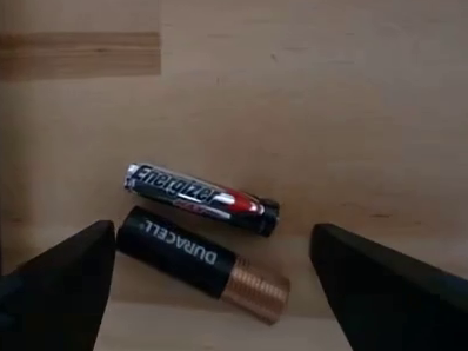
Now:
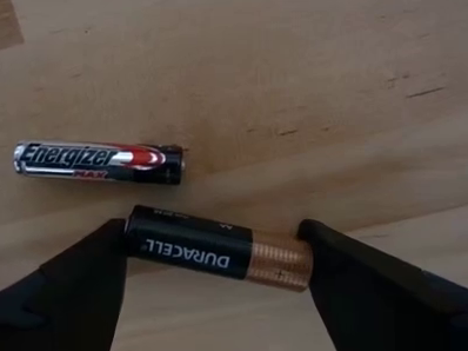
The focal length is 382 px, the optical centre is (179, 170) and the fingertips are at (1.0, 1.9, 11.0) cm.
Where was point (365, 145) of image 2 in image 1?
[453, 247]
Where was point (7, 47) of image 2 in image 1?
[145, 76]
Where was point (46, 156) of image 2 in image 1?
[156, 179]
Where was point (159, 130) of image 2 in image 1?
[260, 182]
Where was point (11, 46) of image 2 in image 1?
[148, 75]
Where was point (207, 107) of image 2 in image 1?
[308, 173]
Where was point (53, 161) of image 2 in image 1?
[161, 186]
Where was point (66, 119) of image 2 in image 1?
[178, 151]
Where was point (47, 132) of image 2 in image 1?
[158, 158]
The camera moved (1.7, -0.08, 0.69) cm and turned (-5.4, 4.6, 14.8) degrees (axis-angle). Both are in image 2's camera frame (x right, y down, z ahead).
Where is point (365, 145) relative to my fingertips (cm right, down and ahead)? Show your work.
Match in image 1: (453, 247)
Lens distortion: small
Without the rotation = (453, 247) rotated by (5.4, -4.6, -14.8) degrees = (413, 143)
Disparity in x = 413 - 365 = 48 px
Pixels from centre = 413 - 179 = 234 px
Depth = (focal length * move right - pixels from centre * move ahead) / disparity = (382 * 1.7 - 234 * 0.69) / 48 = (649.4 - 161.46) / 48 = 487.94 / 48 = 10.2 cm
Right of the camera = (x - centre x) * depth / focal length = (365 - 179) * 10.2 / 382 = 5.0 cm
Down from the camera = (y - centre y) * depth / focal length = (145 - 170) * 10.2 / 382 = -0.7 cm
From the fingertips = (right, down, depth) - fingertips = (5.0, -0.7, 10.2) - (1.0, 1.9, 11.0) = (4.0, -2.6, -0.8) cm
Between the fingers? no
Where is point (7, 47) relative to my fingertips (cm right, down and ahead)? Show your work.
Match in image 1: (145, 76)
Lens distortion: small
Without the rotation = (145, 76) rotated by (5.4, -4.6, -14.8) degrees = (84, 52)
Disparity in x = 84 - 7 = 77 px
Pixels from centre = 84 - 179 = -95 px
Depth = (focal length * move right - pixels from centre * move ahead) / disparity = (382 * 1.7 - (-95) * 0.69) / 77 = (649.4 - (-65.55)) / 77 = 714.95 / 77 = 9.3 cm
Right of the camera = (x - centre x) * depth / focal length = (7 - 179) * 9.3 / 382 = -4.2 cm
Down from the camera = (y - centre y) * depth / focal length = (47 - 170) * 9.3 / 382 = -3.0 cm
From the fingertips = (right, down, depth) - fingertips = (-4.2, -3.0, 9.3) - (1.0, 1.9, 11.0) = (-5.2, -4.9, -1.7) cm
Between the fingers? no
